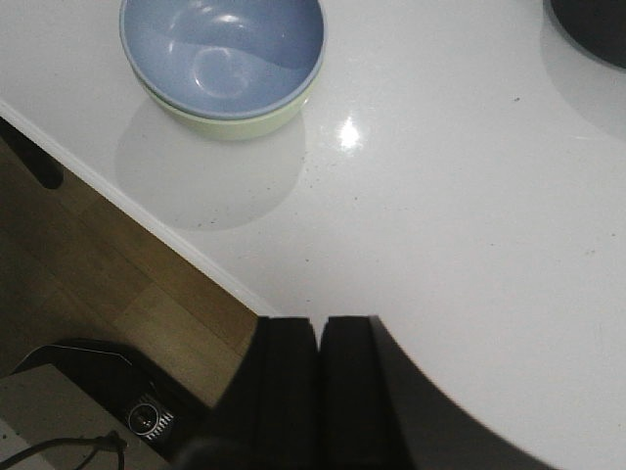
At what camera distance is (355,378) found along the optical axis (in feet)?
0.302

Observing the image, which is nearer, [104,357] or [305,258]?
[305,258]

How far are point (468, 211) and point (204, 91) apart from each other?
0.217 metres

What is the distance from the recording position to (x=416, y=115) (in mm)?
391

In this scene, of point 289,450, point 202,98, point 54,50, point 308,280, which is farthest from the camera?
point 54,50

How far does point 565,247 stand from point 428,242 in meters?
0.101

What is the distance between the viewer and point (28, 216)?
1231 millimetres

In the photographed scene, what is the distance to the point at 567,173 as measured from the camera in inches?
14.96

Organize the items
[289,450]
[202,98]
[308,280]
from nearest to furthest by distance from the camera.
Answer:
1. [289,450]
2. [308,280]
3. [202,98]

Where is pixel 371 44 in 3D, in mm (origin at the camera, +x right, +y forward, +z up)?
(53, 415, 154)

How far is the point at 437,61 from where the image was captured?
0.413m

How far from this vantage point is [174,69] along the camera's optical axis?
14.01 inches

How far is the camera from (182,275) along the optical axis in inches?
47.21

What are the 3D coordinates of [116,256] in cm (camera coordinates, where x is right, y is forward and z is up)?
(-48.1, 120.8, -8.1)

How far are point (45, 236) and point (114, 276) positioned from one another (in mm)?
209

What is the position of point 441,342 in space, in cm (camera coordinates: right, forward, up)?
(8.8, 32.4, -7.9)

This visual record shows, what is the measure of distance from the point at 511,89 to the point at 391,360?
0.375 metres

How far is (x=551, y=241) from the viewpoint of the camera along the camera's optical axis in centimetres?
35.7

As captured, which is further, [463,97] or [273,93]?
[463,97]

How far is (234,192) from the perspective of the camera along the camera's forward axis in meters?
0.354

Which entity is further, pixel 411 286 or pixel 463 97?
pixel 463 97

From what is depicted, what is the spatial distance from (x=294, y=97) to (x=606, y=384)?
0.279 meters

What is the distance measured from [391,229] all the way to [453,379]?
0.357 feet
